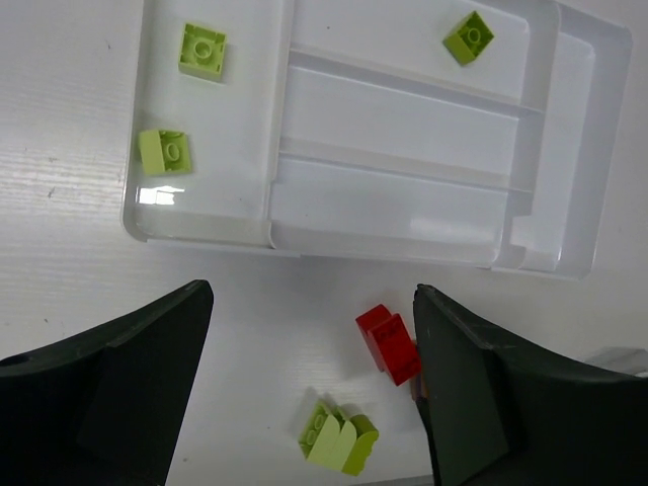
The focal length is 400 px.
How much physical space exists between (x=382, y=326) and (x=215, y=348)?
150 mm

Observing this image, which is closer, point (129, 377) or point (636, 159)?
point (129, 377)

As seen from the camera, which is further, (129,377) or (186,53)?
(186,53)

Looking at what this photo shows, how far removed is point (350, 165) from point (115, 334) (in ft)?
0.985

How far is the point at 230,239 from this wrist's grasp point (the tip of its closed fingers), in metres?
0.208

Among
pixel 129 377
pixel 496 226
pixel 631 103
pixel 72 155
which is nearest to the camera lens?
pixel 129 377

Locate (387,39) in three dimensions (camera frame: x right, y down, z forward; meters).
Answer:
(0.058, -0.191, 0.364)

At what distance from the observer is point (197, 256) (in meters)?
0.337

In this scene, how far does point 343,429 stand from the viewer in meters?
0.365

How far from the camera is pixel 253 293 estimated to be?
1.165 ft

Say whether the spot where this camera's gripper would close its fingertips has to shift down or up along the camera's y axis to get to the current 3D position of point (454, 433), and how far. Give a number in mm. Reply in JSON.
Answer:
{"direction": "down", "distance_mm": 31}

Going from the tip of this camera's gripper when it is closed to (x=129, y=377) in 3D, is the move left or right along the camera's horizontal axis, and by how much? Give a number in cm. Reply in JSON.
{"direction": "left", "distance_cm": 3.7}

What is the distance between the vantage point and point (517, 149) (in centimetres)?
42.3

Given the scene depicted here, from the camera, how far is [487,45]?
1.224 feet

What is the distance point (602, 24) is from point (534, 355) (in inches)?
18.88

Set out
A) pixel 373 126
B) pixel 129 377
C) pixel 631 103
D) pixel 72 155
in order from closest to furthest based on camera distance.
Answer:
pixel 129 377
pixel 72 155
pixel 373 126
pixel 631 103

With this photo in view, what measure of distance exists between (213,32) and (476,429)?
1.040 feet

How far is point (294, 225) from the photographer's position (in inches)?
14.03

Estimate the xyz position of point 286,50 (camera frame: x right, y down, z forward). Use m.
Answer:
(-0.032, -0.167, 0.336)

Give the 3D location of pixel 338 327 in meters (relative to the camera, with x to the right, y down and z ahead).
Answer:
(0.014, 0.078, 0.385)

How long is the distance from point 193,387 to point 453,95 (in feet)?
1.203

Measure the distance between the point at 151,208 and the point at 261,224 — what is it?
0.297ft

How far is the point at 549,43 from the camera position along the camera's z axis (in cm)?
40.0

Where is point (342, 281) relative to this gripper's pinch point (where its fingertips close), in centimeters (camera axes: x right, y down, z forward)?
(2.4, 1.7, 23.1)

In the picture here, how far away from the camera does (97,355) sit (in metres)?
0.078

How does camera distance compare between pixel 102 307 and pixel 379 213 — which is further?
pixel 379 213

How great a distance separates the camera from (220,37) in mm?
306
